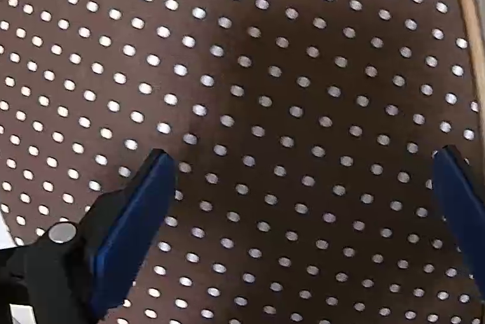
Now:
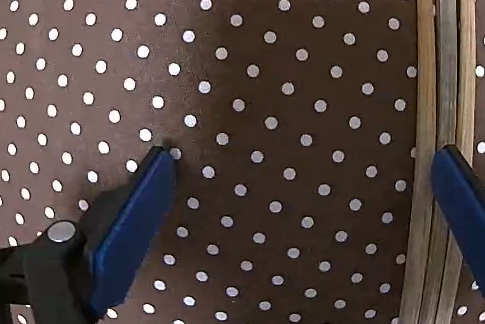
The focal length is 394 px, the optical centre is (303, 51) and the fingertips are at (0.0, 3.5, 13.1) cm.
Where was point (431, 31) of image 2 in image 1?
[472, 7]
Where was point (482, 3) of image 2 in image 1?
out of view
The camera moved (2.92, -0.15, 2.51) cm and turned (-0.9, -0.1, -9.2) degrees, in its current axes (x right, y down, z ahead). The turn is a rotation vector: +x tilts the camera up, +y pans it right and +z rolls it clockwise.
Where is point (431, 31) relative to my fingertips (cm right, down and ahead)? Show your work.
Match in image 1: (472, 7)
Lens distortion: too large to triangulate
Depth by eye ≈ 12.4 cm
Right of the camera ≈ 4.2 cm
Down from the camera ≈ -0.6 cm
Offset = (right, down, depth) - fingertips = (4.2, -0.6, 12.4) - (0.0, 3.5, 13.1) = (4.2, -4.1, -0.7) cm
Between the fingers? no
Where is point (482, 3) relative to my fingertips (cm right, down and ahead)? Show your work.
Match in image 1: out of view, so can't triangulate
Depth by eye ≈ 12.9 cm
Right of the camera ≈ 6.4 cm
Down from the camera ≈ -1.7 cm
Offset = (right, down, depth) - fingertips = (6.4, -1.7, 12.9) - (0.0, 3.5, 13.1) = (6.4, -5.2, -0.2) cm
Between the fingers? no
